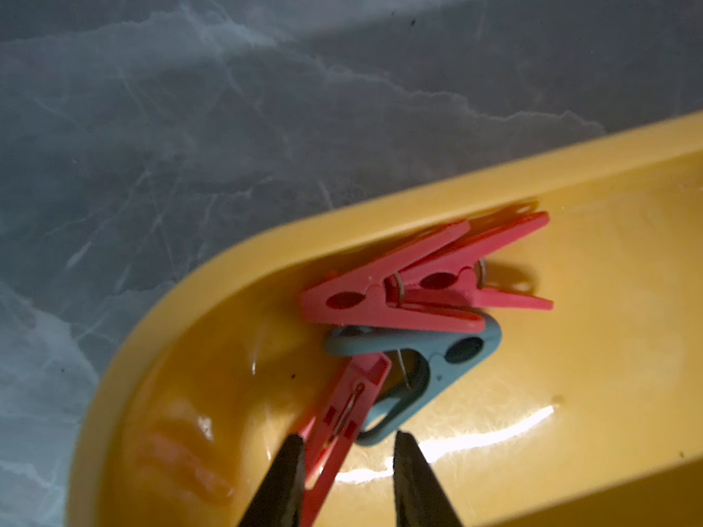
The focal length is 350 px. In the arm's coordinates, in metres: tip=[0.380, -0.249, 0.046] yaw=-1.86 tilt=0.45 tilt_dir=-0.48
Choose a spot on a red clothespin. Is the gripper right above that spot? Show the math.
Red clothespin: pixel (331, 430)
Going straight down, the gripper lands at: (351, 425)
Gap right in the image ≈ -0.006 m
Gap up in the image ≈ -0.002 m
Image right, in the arm's axes = (cos(yaw), sin(yaw)) = (cos(-1.86), sin(-1.86)) = (-0.285, -0.958)
Image up, in the arm's axes = (-sin(yaw), cos(yaw)) = (0.958, -0.285)
Move = gap right × image right + gap up × image up = -0.006 × (-0.285, -0.958) + (-0.002) × (0.958, -0.285) = (0.000, 0.006) m
Goal = tip + move = (0.380, -0.249) + (0.000, 0.006) = (0.380, -0.243) m
Length of the move = √(0.000² + 0.006²) = 0.006 m
Lined up (within 0.02 m)? 0.006 < 0.02, so yes
